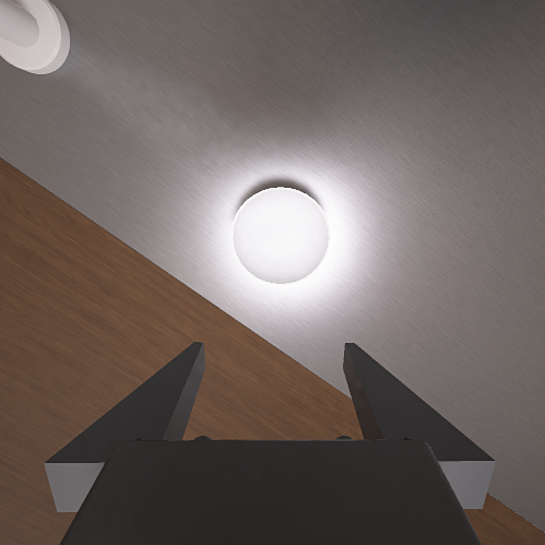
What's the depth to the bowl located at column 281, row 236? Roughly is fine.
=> 47 cm
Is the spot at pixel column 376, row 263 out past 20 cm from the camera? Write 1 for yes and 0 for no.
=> 1
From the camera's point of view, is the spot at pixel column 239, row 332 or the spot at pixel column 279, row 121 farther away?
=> The spot at pixel column 239, row 332
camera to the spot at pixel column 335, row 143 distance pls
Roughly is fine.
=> 43 cm
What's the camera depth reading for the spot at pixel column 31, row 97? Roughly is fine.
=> 43 cm
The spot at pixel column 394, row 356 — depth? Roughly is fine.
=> 52 cm
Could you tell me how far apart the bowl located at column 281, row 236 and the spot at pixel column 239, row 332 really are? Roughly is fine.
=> 80 cm
